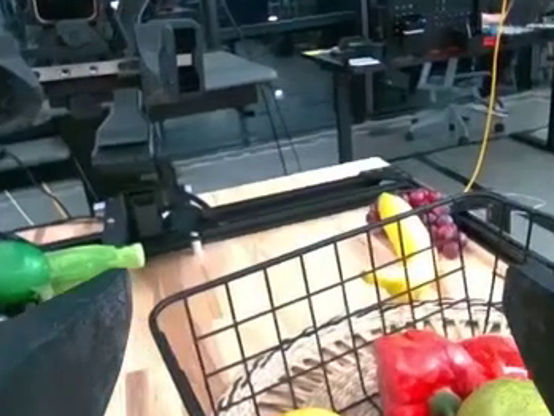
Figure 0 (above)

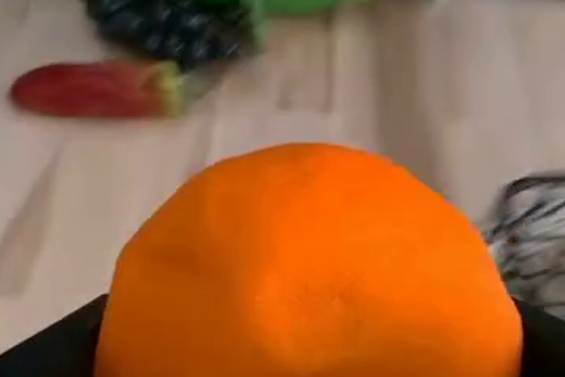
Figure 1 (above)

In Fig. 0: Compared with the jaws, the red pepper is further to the right in the image.
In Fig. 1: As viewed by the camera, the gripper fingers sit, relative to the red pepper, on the right.
